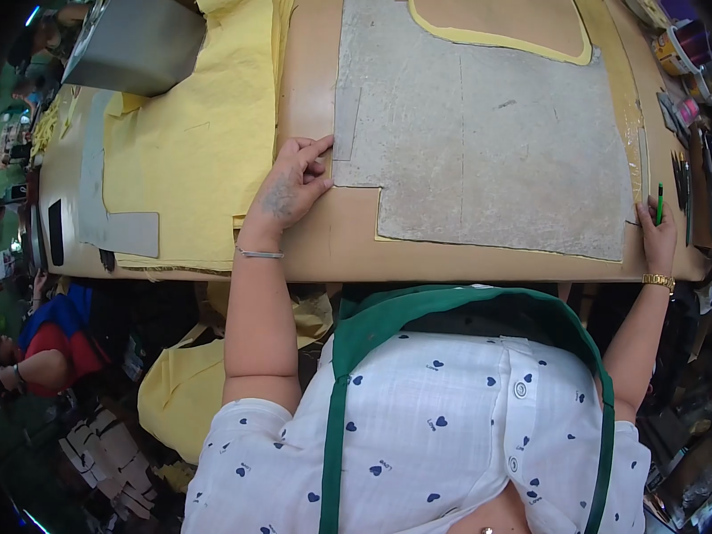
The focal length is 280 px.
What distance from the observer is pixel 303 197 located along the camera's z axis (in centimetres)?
27.7

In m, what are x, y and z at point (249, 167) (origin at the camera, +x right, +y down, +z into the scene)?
(-0.134, -0.124, 0.310)

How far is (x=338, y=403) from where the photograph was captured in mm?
159

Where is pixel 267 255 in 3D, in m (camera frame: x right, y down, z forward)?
(-0.090, -0.012, 0.269)

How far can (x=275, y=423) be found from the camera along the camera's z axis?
0.630 ft

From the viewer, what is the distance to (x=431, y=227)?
0.986 ft

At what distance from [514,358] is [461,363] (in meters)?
0.041

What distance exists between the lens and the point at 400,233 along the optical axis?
1.013 feet

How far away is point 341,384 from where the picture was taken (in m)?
0.172

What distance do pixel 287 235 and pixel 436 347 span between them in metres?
0.239

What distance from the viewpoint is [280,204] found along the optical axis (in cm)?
25.9

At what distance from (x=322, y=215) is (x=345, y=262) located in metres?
0.064

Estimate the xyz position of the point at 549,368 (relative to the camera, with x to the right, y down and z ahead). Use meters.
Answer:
(0.142, 0.074, 0.155)

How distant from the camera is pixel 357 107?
28.8cm

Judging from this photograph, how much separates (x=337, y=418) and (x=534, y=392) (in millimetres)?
133

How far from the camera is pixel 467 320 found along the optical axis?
23.5 centimetres
